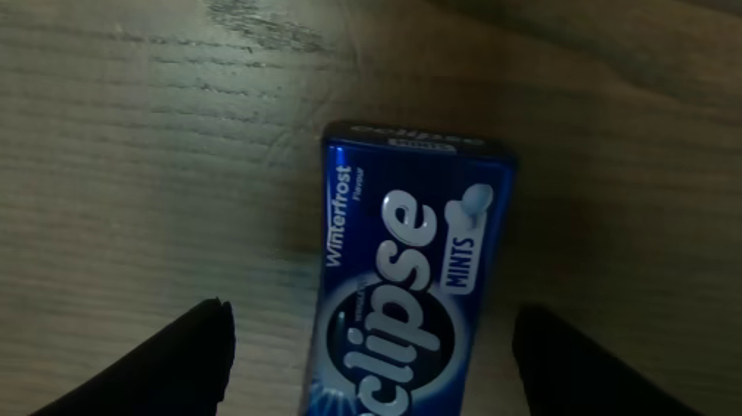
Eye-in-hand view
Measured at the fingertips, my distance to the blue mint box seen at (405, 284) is 0.8 centimeters.
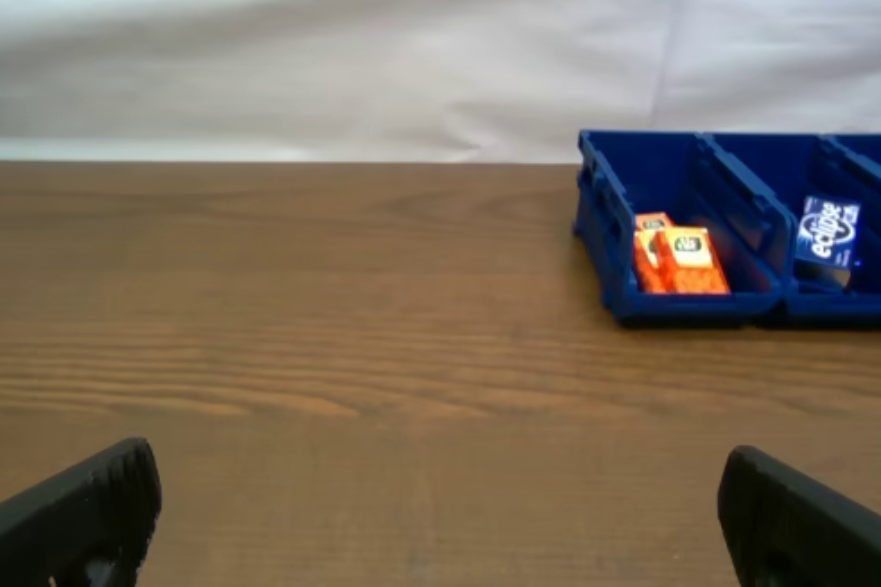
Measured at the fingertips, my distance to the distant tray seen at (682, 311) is 30.6 centimeters.
